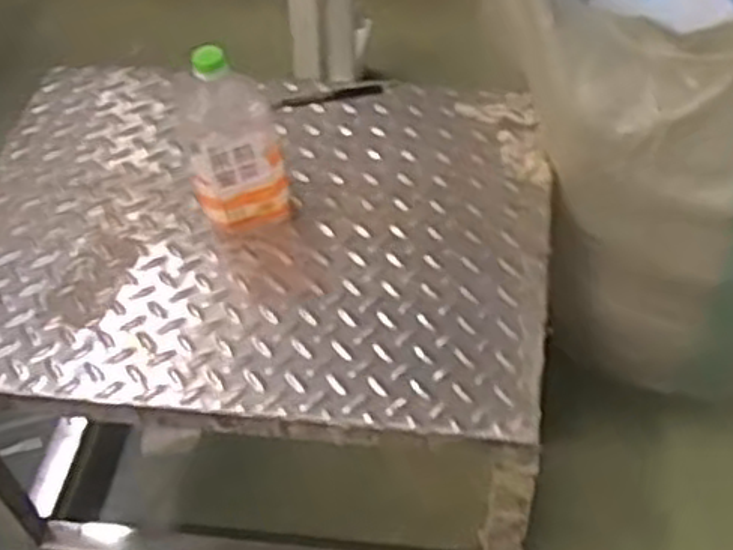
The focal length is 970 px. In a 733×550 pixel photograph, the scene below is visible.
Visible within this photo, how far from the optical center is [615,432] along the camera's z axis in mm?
1359

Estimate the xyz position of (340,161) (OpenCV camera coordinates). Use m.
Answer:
(-0.031, -0.135, 1.167)

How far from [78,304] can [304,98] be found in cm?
38.7

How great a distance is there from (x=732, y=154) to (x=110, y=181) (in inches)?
27.90

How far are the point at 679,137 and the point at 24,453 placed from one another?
90.7 cm

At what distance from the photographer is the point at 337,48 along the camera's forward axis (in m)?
1.71

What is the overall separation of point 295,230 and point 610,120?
1.195 feet

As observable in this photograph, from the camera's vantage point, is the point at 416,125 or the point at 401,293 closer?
the point at 401,293

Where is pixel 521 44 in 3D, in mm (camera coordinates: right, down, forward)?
(178, -264, 1108)

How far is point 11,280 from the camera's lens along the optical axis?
1.08 m

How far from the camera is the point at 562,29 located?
1035mm

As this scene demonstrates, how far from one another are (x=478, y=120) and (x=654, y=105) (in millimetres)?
231

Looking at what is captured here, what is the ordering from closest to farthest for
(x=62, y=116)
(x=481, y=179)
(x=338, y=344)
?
(x=338, y=344)
(x=481, y=179)
(x=62, y=116)

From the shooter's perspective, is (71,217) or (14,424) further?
(14,424)

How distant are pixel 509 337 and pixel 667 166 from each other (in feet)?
0.87

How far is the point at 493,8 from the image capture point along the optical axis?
1.18m

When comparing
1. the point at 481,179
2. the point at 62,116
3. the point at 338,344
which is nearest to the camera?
the point at 338,344

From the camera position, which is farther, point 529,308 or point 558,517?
point 558,517

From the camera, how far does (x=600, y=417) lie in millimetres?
1369

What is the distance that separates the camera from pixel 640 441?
4.445 feet

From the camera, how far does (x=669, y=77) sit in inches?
40.36

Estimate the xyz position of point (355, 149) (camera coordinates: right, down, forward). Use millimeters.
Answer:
(-13, -152, 1180)

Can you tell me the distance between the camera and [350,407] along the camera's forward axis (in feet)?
3.06
